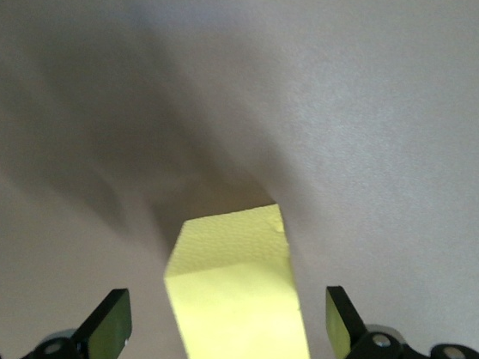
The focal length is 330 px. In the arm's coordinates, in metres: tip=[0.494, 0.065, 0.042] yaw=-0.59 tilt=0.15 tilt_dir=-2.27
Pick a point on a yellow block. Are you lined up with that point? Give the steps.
Yellow block: at (228, 274)
Spot straight below the gripper: (229, 291)
Offset right in the picture ≈ 0.001 m
Offset up in the picture ≈ 0.016 m
Picture right, in the arm's axes = (cos(yaw), sin(yaw)) = (cos(-0.59), sin(-0.59)) = (0.831, -0.556)
Picture up, in the arm's axes = (-sin(yaw), cos(yaw)) = (0.556, 0.831)
Move = offset right × picture right + offset up × picture up = 0.001 × (0.831, -0.556) + 0.016 × (0.556, 0.831) = (0.010, 0.013) m
Goal = tip + move = (0.494, 0.065) + (0.010, 0.013) = (0.504, 0.078) m
Distance to move = √(0.010² + 0.013²) = 0.016 m
Lined up (within 0.02 m)? 0.016 < 0.02, so yes
